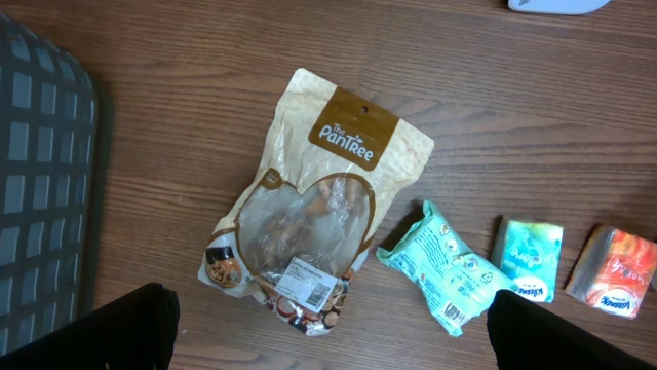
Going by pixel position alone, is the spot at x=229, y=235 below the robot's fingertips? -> No
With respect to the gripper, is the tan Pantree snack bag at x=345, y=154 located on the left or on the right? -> Right
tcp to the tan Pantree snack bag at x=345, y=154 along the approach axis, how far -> 21.5 centimeters
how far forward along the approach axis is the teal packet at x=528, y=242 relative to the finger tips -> 17.9 centimeters
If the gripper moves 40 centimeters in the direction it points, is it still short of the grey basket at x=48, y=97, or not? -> No
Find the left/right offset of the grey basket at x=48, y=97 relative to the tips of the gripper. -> Left 21.0 centimeters
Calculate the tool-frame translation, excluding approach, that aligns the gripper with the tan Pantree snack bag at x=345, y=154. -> Right 1.5 centimeters and down 3.7 centimeters
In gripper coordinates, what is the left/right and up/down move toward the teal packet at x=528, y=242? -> Right 18.2 centimeters and down 10.7 centimeters
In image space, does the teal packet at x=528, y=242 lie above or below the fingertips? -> Above
